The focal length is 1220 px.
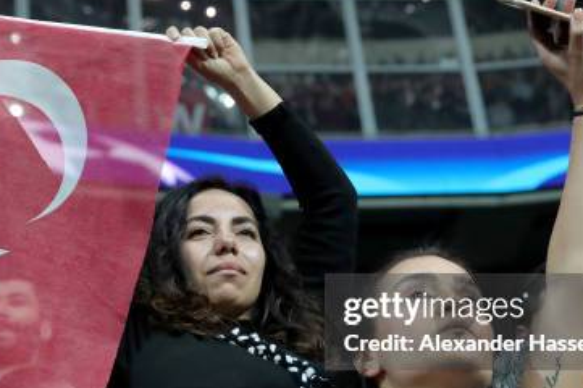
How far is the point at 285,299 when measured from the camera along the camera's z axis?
2.17m

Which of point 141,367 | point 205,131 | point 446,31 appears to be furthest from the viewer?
point 446,31

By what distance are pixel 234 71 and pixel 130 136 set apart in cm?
22

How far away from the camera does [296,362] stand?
77.3 inches

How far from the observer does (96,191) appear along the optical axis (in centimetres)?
198

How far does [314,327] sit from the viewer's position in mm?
2124

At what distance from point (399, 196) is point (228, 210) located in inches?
261

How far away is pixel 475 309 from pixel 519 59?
8.67 metres

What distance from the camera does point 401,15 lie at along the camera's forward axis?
10633 mm

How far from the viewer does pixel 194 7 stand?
9982 mm

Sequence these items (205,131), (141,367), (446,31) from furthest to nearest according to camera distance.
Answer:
(446,31)
(205,131)
(141,367)

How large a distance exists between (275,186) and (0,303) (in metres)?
6.72

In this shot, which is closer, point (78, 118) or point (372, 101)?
point (78, 118)

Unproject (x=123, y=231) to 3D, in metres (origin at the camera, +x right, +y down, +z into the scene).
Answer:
(-0.27, 0.06, 1.97)

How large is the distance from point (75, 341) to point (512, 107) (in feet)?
27.0

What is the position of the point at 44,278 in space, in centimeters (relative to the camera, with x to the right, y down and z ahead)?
(-39, 13, 189)

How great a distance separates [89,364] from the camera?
183 cm

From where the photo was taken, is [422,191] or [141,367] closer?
[141,367]

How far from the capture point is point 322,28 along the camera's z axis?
34.2 feet

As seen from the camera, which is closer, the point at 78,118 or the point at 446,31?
the point at 78,118

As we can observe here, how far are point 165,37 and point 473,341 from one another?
2.75 feet

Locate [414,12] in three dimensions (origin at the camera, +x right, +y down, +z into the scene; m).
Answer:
(1.07, -1.58, 10.69)

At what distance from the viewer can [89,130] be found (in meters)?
2.05
